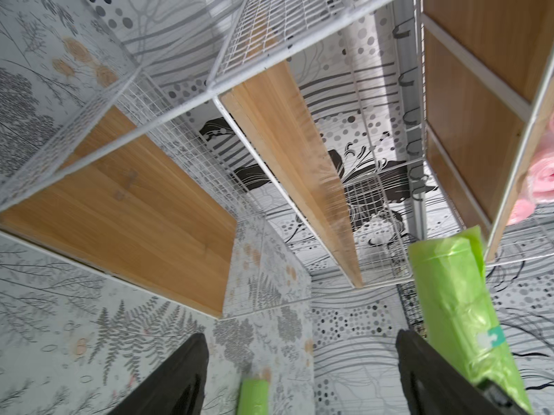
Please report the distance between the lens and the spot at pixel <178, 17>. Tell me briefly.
Maybe 38.7 cm.
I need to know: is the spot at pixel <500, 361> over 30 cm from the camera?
No.
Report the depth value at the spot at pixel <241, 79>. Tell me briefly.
Approximately 11.8 cm.
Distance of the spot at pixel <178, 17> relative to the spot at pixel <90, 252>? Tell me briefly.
Straight line: 34.9 cm.
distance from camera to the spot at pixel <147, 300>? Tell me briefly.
31.9 cm from the camera.
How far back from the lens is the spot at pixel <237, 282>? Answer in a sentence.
The depth is 48.7 cm.
